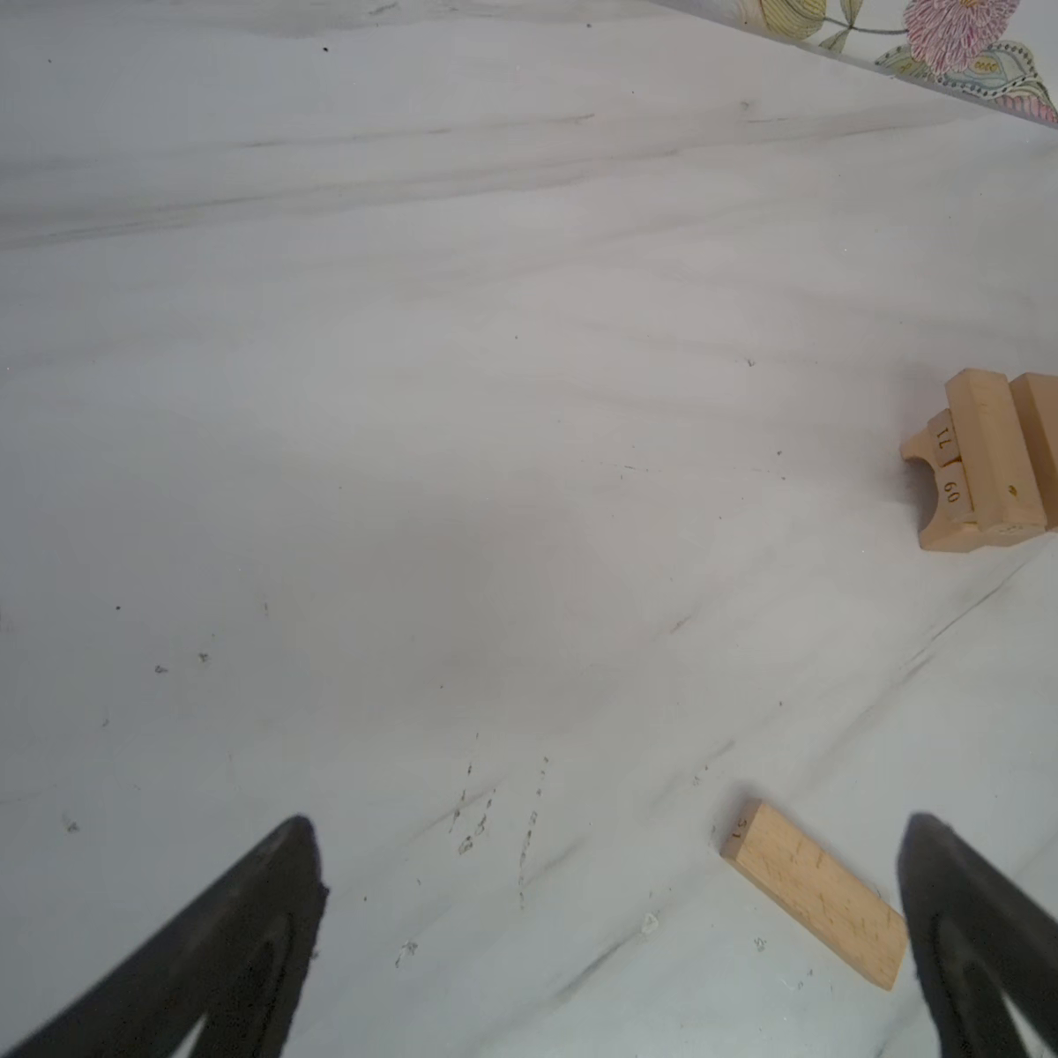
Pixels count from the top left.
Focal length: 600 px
### Imagine someone sliding the tower over to the loose plain block at (814, 906). Right or left, in the image?
Left.

### For reaching the tower, does the loose plain block at (814, 906) go up or down in the picture?
Up.

### At a 63 millimetres opening, is the loose plain block at (814, 906) narrow enough for the gripper fingers? Yes or no?
Yes.

